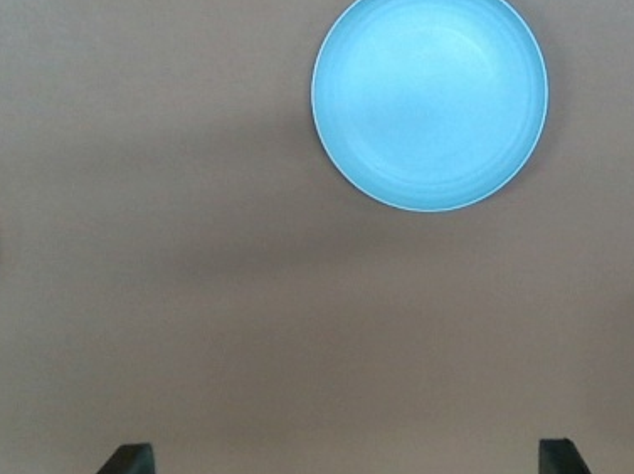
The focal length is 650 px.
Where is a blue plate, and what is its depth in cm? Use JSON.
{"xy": [431, 88], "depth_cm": 56.1}
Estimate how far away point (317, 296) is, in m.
0.63
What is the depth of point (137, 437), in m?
0.70
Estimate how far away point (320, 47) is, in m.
0.56
